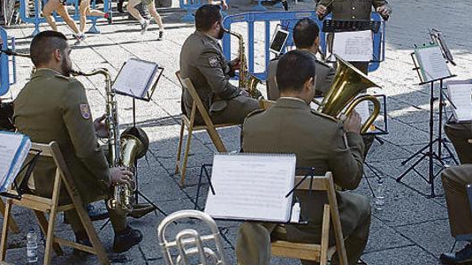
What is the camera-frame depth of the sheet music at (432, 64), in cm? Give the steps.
Edge pixels: (425, 45), (436, 81)
Real size parallel to the image plane ≈ 29.9 cm
Apparent size = √((436 - 425)² + (81 - 45)²) = 38 px
Focal length ≈ 860 px
Depth = focal length · real size / apparent size = 860 · 29.9 / 38 = 676.7 cm
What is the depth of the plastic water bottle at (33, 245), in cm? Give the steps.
Edge pixels: (31, 229), (32, 264)
Real size parallel to the image plane ≈ 23.5 cm
Apparent size = √((32 - 31)² + (264 - 229)²) = 35 px
Depth = focal length · real size / apparent size = 860 · 23.5 / 35 = 577.4 cm
